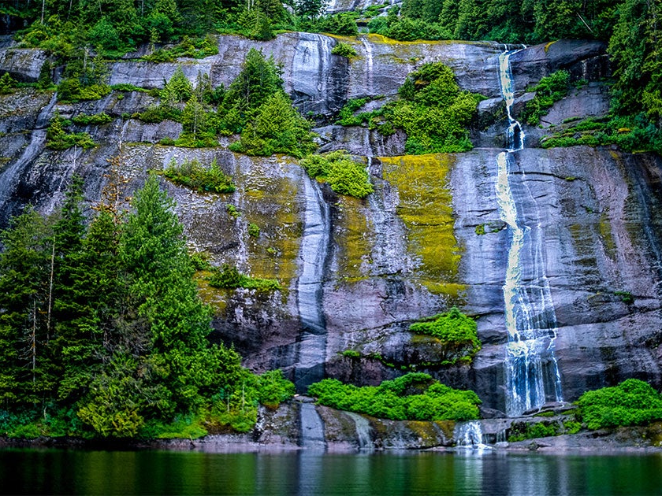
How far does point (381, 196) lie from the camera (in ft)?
149

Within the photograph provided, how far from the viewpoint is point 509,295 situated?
38972mm

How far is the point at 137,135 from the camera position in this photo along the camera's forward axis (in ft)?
162

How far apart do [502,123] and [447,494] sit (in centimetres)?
3857

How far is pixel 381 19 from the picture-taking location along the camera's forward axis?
259 feet

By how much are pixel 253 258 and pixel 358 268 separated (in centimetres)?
574

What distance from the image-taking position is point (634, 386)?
34.5 meters

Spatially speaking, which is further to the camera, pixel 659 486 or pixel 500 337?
pixel 500 337

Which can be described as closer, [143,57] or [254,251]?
[254,251]

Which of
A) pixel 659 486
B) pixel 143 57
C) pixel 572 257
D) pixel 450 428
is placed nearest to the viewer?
pixel 659 486

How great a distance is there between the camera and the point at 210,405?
33.7 metres

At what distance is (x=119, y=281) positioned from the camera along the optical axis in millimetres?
33886

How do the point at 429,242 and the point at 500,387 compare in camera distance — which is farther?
the point at 429,242

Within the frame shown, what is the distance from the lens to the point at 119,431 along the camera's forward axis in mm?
30746

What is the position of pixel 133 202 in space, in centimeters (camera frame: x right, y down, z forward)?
(-995, -229, 3777)

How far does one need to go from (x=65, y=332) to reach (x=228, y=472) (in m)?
14.5

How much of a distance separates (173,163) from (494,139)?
22.0m

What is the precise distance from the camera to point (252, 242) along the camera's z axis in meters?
41.5

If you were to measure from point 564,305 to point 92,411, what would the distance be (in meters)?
23.2

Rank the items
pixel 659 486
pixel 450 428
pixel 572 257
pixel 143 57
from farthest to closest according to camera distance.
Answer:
pixel 143 57 → pixel 572 257 → pixel 450 428 → pixel 659 486

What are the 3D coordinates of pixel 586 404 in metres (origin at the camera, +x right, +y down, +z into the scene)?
(11.70, 7.16, 33.93)

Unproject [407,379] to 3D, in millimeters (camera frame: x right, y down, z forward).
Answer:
(3728, 6399, 36098)

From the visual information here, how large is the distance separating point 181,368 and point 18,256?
31.0ft
